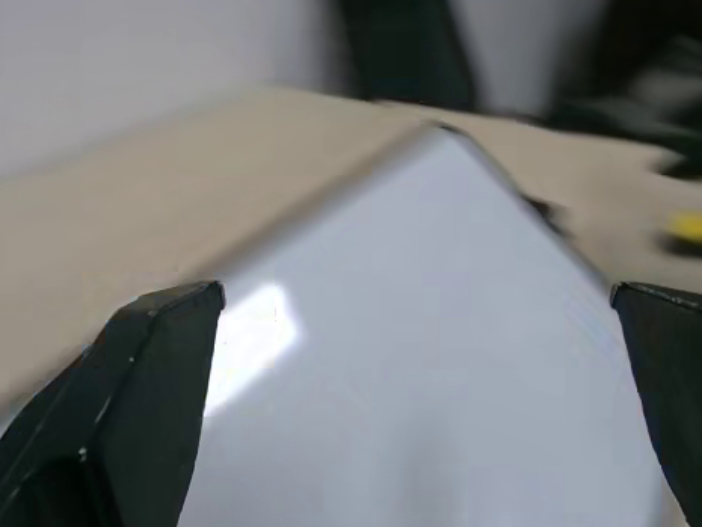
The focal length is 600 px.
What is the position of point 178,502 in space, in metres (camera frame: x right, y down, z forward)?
(-0.023, 0.032, 0.082)

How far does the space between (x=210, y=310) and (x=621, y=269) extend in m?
0.364

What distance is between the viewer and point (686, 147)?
0.297m

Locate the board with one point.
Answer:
(402, 384)

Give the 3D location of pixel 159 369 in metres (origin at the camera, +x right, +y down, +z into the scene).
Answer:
(-0.023, 0.013, 0.074)

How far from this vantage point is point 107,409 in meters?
0.063

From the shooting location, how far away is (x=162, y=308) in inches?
3.17

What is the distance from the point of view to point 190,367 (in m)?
0.088

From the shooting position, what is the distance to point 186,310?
0.288 ft

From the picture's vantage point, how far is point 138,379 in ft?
0.223

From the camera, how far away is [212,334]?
0.102m

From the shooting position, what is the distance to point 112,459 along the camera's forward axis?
63 millimetres
